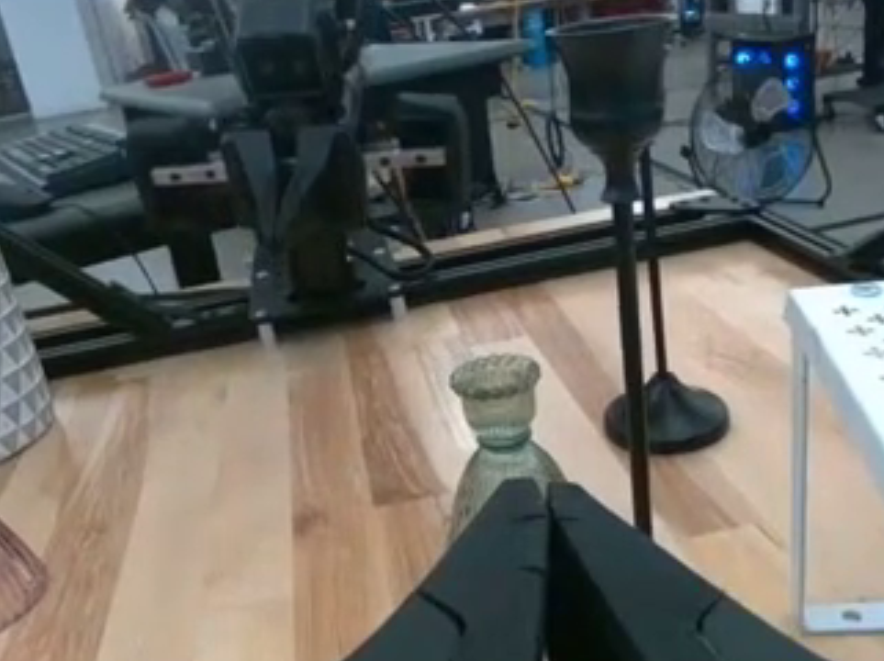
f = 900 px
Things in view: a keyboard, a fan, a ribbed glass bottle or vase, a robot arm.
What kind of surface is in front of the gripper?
It is a light wooden surface made of planks with varied brown tones.
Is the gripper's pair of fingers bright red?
No, the gripper's fingers are black.
Project the fingertip-to-holders at (499, 428) vector onto the approach axis: how long is it, in mm?
254
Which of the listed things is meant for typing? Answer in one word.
Keyboard
